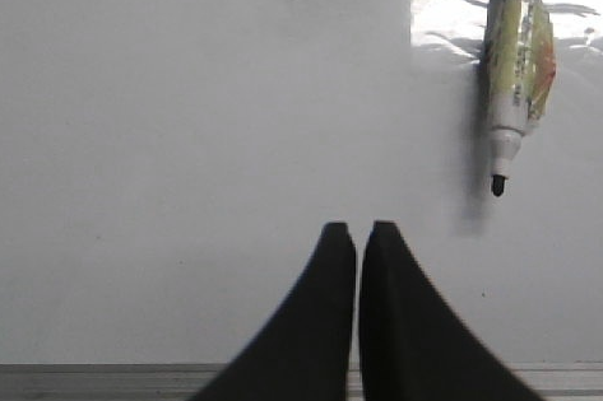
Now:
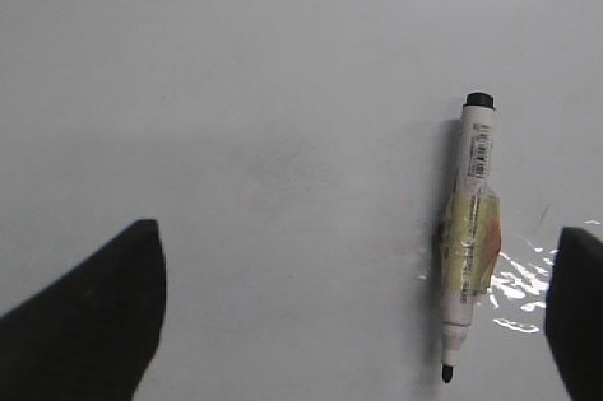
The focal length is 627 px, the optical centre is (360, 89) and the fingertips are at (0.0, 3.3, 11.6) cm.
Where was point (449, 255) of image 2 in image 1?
[499, 60]
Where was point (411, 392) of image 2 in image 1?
[453, 225]
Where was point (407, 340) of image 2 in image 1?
[449, 171]
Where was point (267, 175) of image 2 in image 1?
[297, 0]
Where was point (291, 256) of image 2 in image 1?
[320, 80]
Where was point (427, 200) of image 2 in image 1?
[472, 30]
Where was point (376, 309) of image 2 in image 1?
[414, 137]
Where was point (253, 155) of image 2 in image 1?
out of view
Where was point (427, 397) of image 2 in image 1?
[472, 233]
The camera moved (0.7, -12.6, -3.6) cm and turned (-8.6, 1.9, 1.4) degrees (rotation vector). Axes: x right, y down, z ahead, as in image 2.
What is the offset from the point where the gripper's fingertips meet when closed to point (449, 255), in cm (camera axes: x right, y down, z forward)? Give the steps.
Match in image 1: (499, 60)
Lens distortion: small
Without the rotation = (499, 60) rotated by (8.6, -1.9, -1.4) degrees = (478, -38)
Disparity in y = -38 - 255 = -293 px
Pixels from centre = -38 - 89 = -127 px
Depth = (focal length * move down - pixels from centre * move ahead) / disparity = (627 * (-12.6) - (-127) * (-3.6)) / (-293) = (-7900.2 - 457.2) / (-293) = -8357.4 / (-293) = 28.5 cm
Right of the camera = (x - centre x) * depth / focal length = (449 - 360) * 28.5 / 627 = 4.0 cm
Down from the camera = (y - centre y) * depth / focal length = (255 - 89) * 28.5 / 627 = 7.5 cm
Offset = (right, down, depth) - fingertips = (4.0, 7.5, 28.5) - (0.0, 3.3, 11.6) = (4.0, 4.2, 16.9) cm
Between the fingers? no
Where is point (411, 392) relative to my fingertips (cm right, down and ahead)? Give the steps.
Match in image 1: (453, 225)
Lens distortion: small
Without the rotation = (453, 225) rotated by (8.6, -1.9, -1.4) degrees = (432, 127)
Disparity in y = 127 - 392 = -265 px
Pixels from centre = 127 - 89 = 38 px
Depth = (focal length * move down - pixels from centre * move ahead) / disparity = (627 * (-12.6) - 38 * (-3.6)) / (-265) = (-7900.2 - (-136.8)) / (-265) = -7763.4 / (-265) = 29.3 cm
Right of the camera = (x - centre x) * depth / focal length = (411 - 360) * 29.3 / 627 = 2.4 cm
Down from the camera = (y - centre y) * depth / focal length = (392 - 89) * 29.3 / 627 = 14.2 cm
Offset = (right, down, depth) - fingertips = (2.4, 14.2, 29.3) - (0.0, 3.3, 11.6) = (2.4, 10.9, 17.7) cm
Between the fingers? no
